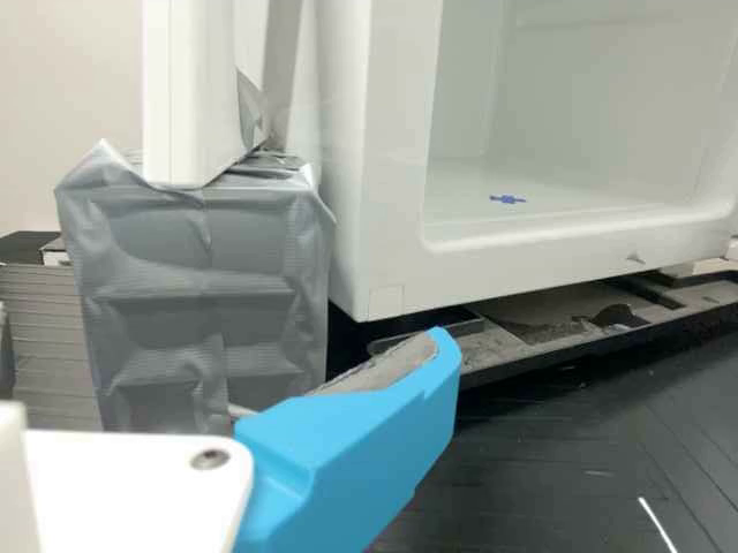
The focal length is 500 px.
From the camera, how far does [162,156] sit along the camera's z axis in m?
0.164

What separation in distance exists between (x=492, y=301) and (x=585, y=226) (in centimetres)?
6.6

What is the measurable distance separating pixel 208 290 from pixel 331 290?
2.71 inches

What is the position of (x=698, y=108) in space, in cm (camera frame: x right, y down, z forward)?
(20.6, -10.7, 32.4)

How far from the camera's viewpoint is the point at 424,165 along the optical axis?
0.220 meters

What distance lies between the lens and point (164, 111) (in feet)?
0.533

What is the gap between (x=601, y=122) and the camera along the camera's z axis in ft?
1.264

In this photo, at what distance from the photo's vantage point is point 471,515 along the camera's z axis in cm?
18.0

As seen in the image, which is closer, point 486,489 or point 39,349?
point 486,489

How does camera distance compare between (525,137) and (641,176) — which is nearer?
(641,176)

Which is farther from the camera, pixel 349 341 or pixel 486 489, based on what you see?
pixel 349 341

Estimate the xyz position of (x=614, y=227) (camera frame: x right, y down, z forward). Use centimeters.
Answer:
(13.7, -2.8, 28.8)

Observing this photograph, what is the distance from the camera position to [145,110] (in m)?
0.163

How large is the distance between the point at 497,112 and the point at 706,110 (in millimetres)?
177

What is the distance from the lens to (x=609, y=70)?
376 millimetres

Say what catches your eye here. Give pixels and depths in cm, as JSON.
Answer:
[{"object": "white cabinet", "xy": [398, 271], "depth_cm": 23.2}, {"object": "taped block", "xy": [208, 301], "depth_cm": 18.6}]

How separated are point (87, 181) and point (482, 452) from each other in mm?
178

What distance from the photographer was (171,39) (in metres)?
0.160
